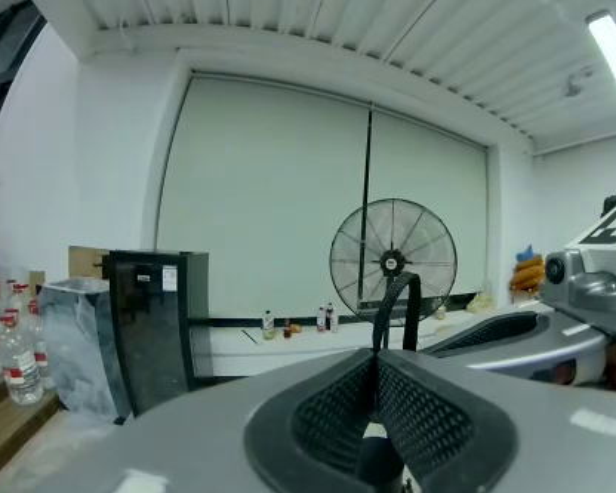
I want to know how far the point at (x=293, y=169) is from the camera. 73 in
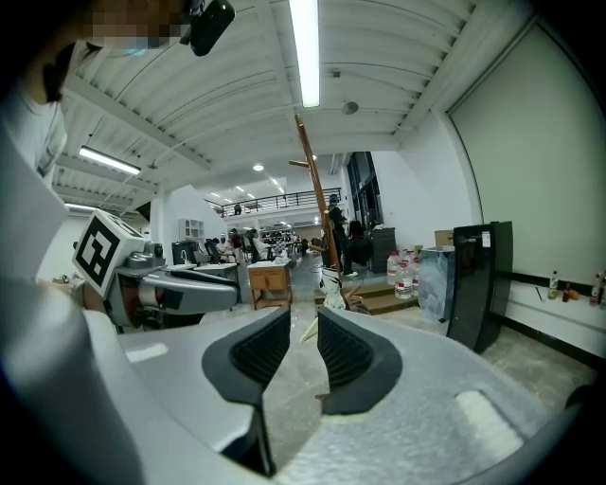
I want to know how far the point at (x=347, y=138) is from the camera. 87 in
